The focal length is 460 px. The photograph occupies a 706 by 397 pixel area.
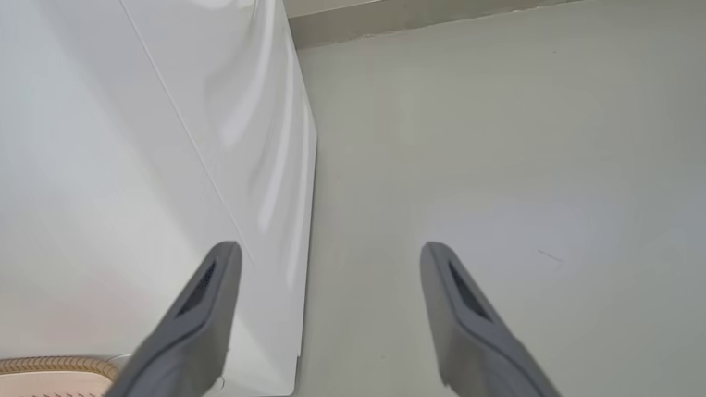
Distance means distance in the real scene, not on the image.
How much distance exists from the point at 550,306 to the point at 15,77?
20.73 inches

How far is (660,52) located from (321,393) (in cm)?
82.2

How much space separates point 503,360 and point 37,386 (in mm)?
468

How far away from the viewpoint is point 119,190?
9.53 inches

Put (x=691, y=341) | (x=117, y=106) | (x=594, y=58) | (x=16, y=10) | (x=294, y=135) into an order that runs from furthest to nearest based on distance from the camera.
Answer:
(x=594, y=58) > (x=294, y=135) > (x=691, y=341) > (x=117, y=106) > (x=16, y=10)

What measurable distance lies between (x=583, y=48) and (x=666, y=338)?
602 mm

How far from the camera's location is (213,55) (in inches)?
13.47

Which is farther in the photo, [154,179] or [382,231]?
[382,231]

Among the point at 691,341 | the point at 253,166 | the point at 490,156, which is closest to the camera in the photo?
the point at 253,166

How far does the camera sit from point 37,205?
24.8cm

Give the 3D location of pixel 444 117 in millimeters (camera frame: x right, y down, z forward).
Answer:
(154, -141, 805)

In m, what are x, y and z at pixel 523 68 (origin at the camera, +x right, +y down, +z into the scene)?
(0.311, -0.242, 0.875)

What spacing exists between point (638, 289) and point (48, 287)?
1.900 ft

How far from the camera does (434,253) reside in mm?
105

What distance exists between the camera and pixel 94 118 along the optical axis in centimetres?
21.0

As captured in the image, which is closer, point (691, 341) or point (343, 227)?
point (691, 341)

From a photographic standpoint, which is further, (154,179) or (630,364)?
(630,364)

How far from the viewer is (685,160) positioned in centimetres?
64.6

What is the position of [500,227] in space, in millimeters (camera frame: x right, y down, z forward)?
(191, 38, 613)

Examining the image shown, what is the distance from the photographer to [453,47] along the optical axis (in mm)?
969

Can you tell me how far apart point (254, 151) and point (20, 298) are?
22.4 cm

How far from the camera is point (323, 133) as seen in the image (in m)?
0.818

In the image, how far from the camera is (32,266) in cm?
28.8
